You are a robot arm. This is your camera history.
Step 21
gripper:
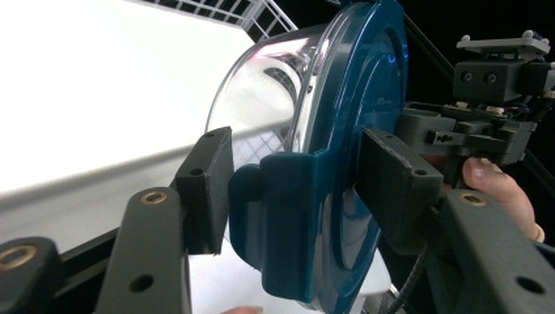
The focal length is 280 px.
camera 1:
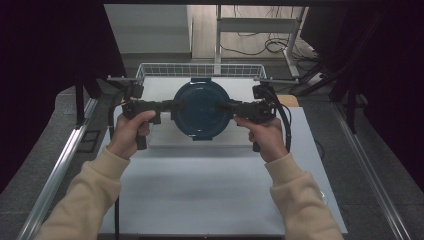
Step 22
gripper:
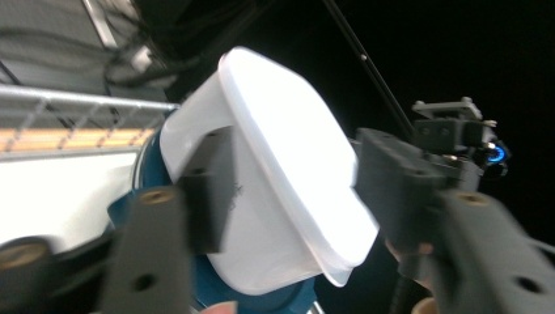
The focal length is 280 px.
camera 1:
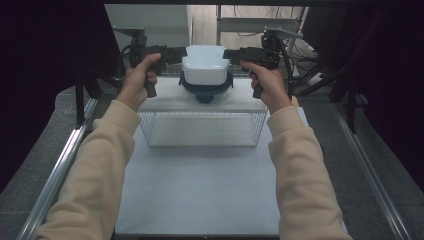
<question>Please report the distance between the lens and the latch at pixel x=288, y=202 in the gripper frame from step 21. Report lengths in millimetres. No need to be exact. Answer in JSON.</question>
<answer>{"value_mm": 93}</answer>
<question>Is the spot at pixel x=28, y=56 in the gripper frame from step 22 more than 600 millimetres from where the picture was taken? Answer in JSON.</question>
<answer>{"value": true}</answer>
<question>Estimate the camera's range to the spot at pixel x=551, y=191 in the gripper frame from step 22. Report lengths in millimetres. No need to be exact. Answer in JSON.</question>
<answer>{"value_mm": 1011}</answer>
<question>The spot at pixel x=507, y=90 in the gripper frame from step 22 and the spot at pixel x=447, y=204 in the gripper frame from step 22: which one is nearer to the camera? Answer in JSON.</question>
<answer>{"value": "spot at pixel x=447, y=204 in the gripper frame from step 22"}</answer>
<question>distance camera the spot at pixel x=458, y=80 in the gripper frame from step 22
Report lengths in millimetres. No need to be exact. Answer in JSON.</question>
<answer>{"value_mm": 1088}</answer>
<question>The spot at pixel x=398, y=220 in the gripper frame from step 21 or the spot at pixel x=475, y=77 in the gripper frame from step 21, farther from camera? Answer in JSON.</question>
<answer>{"value": "spot at pixel x=475, y=77 in the gripper frame from step 21"}</answer>
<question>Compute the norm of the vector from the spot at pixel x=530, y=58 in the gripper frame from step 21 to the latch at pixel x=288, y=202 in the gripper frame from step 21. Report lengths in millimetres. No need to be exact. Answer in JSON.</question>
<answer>{"value_mm": 231}</answer>
